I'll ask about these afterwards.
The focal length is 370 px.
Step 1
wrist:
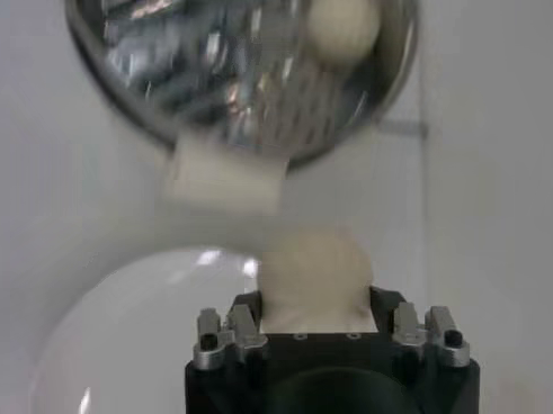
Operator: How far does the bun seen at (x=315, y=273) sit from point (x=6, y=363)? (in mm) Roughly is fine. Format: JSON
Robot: {"answer_mm": 373}
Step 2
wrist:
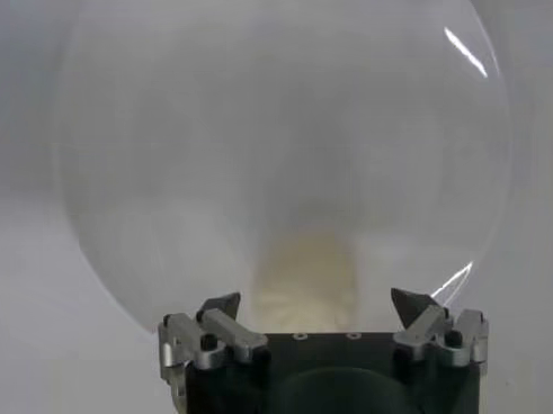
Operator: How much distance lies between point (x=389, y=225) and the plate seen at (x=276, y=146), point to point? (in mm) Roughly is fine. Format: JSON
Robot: {"answer_mm": 103}
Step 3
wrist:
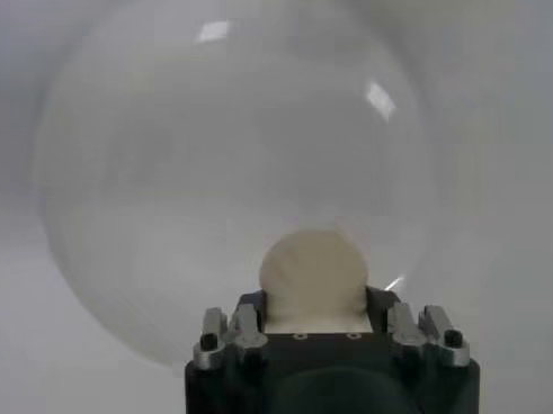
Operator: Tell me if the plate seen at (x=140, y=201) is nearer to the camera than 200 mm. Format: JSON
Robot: {"answer": false}
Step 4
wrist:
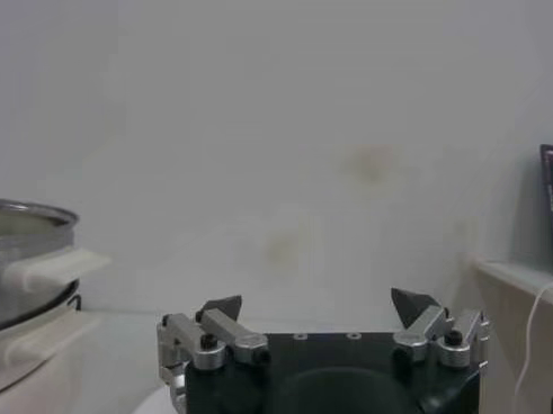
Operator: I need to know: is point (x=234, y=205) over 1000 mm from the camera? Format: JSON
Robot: {"answer": false}
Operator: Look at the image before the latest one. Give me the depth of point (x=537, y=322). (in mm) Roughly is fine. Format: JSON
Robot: {"answer_mm": 360}
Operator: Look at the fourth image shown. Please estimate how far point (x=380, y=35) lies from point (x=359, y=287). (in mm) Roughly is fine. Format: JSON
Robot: {"answer_mm": 481}
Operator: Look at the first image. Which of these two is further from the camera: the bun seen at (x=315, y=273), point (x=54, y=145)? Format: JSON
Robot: {"answer": "point (x=54, y=145)"}
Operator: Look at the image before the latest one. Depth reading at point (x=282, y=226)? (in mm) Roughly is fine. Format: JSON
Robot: {"answer_mm": 326}
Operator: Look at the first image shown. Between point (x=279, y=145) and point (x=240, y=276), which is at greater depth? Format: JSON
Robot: {"answer": "point (x=240, y=276)"}
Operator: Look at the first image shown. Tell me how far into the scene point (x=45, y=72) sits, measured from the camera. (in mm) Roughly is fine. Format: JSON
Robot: {"answer_mm": 453}
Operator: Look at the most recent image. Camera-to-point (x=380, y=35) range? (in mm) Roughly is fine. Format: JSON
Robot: {"answer_mm": 686}
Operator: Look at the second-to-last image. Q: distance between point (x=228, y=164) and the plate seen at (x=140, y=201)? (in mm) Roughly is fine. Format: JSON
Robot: {"answer_mm": 77}
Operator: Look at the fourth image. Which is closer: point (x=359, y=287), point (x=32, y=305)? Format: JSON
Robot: {"answer": "point (x=32, y=305)"}
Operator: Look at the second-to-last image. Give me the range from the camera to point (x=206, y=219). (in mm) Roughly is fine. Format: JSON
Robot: {"answer_mm": 320}
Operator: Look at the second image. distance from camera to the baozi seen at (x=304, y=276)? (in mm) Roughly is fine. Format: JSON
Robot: {"answer_mm": 273}
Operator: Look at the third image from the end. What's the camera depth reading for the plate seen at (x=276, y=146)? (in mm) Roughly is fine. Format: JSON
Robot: {"answer_mm": 258}
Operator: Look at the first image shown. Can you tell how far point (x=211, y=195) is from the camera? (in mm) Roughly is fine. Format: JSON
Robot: {"answer_mm": 340}
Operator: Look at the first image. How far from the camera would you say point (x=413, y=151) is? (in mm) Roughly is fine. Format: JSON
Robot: {"answer_mm": 596}
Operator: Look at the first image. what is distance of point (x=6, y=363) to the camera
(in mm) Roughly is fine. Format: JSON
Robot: {"answer_mm": 402}
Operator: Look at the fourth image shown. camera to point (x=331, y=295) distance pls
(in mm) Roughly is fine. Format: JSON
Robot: {"answer_mm": 720}
